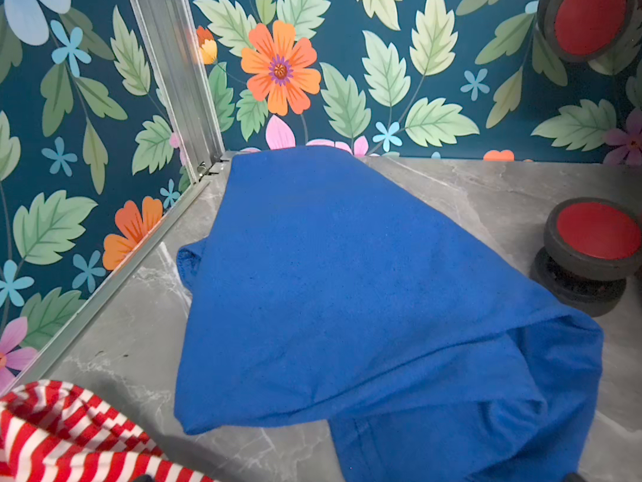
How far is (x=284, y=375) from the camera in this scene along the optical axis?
207 mm

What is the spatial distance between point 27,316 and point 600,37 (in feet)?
1.53

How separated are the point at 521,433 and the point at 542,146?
34.0 cm

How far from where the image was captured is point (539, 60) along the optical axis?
14.66 inches

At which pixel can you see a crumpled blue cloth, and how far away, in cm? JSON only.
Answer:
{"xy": [368, 311], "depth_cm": 22.8}

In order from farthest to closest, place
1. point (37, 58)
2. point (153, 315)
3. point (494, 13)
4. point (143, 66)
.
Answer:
1. point (143, 66)
2. point (494, 13)
3. point (37, 58)
4. point (153, 315)

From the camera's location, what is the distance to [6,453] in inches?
6.77

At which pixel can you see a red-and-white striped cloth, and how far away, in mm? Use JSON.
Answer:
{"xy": [29, 465], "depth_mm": 170}

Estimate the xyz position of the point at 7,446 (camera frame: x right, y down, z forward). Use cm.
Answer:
(-12.8, 7.9, 17.2)

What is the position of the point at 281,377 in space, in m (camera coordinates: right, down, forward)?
(-0.020, 0.067, 0.205)

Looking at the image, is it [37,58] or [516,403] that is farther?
[37,58]

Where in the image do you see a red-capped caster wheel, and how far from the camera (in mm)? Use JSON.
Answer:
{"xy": [596, 231], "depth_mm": 217}

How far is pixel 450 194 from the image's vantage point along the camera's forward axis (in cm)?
35.6

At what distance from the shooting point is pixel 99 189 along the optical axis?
38.4cm

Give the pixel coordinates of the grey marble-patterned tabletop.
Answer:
[429,206]

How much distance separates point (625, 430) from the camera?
0.17 metres

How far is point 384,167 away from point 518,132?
0.15 metres

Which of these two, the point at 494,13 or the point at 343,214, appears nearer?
the point at 343,214

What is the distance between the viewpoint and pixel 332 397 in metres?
0.19

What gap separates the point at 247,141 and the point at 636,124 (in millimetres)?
422

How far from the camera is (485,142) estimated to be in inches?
16.66
